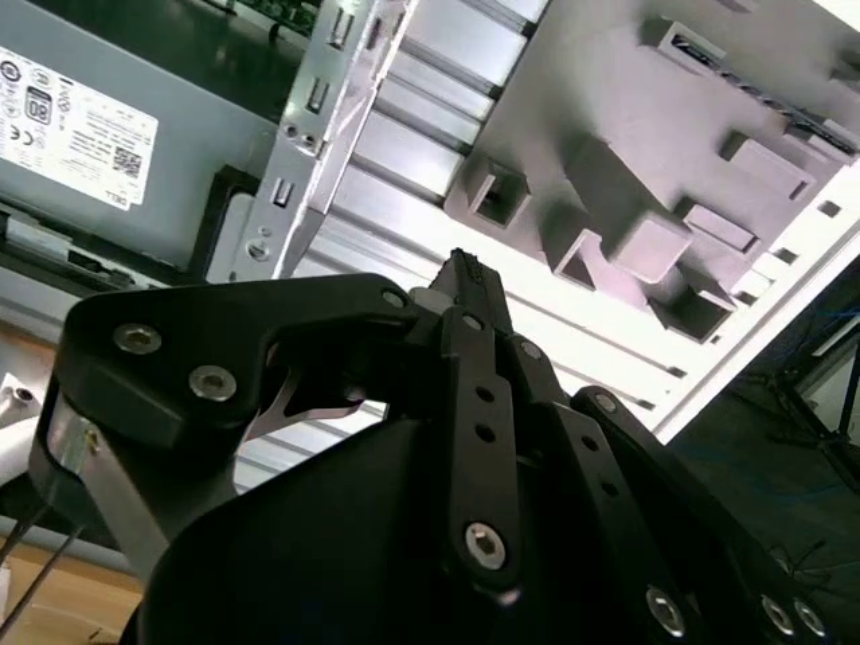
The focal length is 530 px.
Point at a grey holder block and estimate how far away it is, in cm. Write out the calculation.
Location: (742, 151)
Opposite edges: (725, 141), (808, 191)
Apparent span = √((808 - 725)² + (191 - 141)²) = 97 px
True span ≈ 6.3 cm
Distance = focal length · true span / apparent span = 530 · 6.3 / 97 = 34.4 cm
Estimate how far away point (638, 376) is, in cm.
44.3
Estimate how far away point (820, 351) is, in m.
1.125
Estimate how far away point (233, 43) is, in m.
0.293
